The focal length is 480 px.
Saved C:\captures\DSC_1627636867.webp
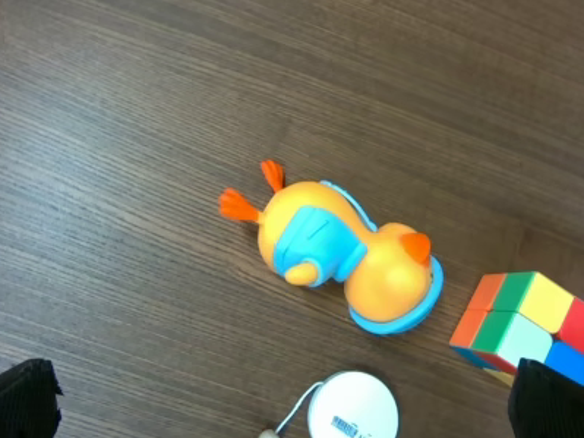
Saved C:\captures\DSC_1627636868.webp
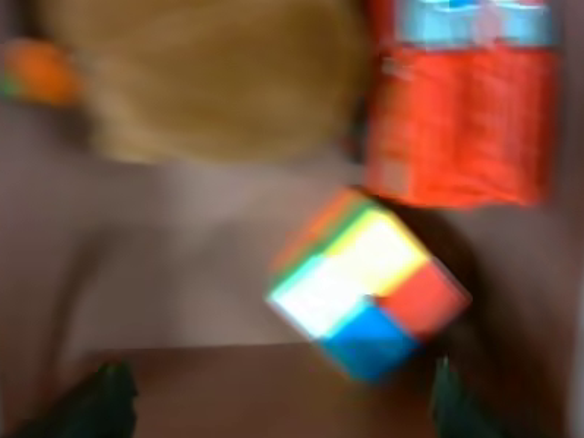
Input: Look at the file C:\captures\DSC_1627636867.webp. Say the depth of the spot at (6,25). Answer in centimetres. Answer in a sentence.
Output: The z-distance from the camera to the spot at (6,25) is 27.3 cm.
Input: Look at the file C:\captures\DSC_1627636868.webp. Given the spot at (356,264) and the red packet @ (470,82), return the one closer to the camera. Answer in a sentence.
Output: Of the two, the spot at (356,264) and the red packet @ (470,82), the one nearest the camera is the red packet @ (470,82).
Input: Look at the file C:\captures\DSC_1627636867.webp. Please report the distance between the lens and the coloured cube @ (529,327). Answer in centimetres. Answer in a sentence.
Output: Relative to the camera, the coloured cube @ (529,327) sits at a depth of 23.9 cm.
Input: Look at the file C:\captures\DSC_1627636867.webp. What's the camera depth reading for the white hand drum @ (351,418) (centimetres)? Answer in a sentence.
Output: The white hand drum @ (351,418) has a depth from the camera of 25.6 cm.
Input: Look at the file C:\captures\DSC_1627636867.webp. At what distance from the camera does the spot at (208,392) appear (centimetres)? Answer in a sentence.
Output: The camera is separated from the spot at (208,392) by 25.6 cm.
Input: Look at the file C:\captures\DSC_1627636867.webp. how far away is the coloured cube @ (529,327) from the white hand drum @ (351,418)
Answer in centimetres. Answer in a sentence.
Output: Taking depth into account, the white hand drum @ (351,418) and the coloured cube @ (529,327) are 10.3 cm apart.
